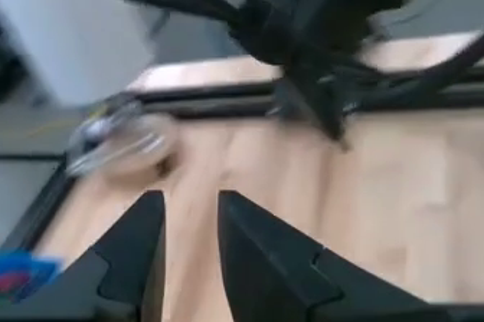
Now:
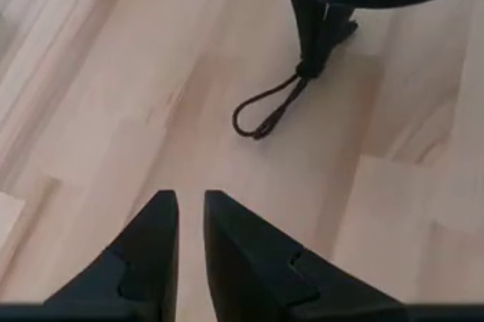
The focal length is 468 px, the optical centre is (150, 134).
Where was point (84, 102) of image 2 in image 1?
out of view
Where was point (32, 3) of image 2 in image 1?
hidden
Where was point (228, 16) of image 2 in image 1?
out of view
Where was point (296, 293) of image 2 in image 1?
on the gripper
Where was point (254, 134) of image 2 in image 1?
out of view
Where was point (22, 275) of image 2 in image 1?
out of view
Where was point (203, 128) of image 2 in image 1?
out of view
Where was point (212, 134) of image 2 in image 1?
out of view
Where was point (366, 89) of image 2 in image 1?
out of view
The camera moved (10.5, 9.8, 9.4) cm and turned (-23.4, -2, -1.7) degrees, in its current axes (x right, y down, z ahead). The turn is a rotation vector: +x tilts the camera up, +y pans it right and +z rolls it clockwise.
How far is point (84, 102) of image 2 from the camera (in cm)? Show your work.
Match in image 1: out of view, so can't triangulate
Depth ≈ 41.3 cm
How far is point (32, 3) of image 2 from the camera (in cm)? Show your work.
Match in image 1: hidden, so can't triangulate
Depth ≈ 51.4 cm
